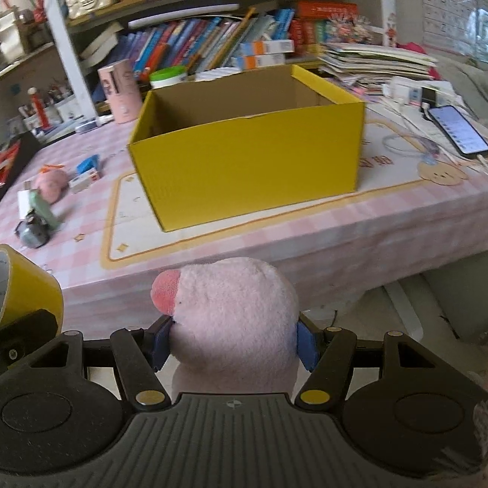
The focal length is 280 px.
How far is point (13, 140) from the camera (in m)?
0.591
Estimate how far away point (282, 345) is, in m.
0.109
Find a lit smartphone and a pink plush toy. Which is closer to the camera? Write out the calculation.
Lit smartphone: pixel (458, 130), depth: about 36.6 cm
Pink plush toy: pixel (233, 319), depth: about 10.9 cm
Compare the depths: 10.9 < 36.6
Closer: pink plush toy
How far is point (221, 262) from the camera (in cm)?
12.6
